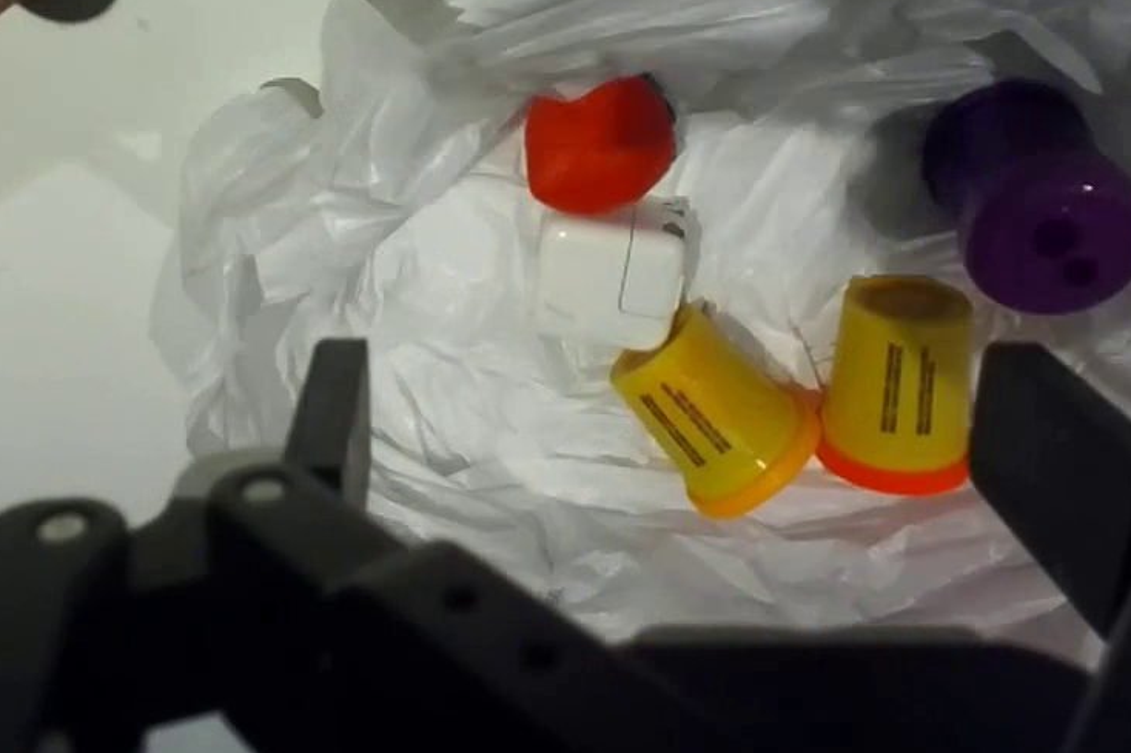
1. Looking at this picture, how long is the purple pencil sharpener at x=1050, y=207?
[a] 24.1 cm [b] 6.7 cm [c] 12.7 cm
b
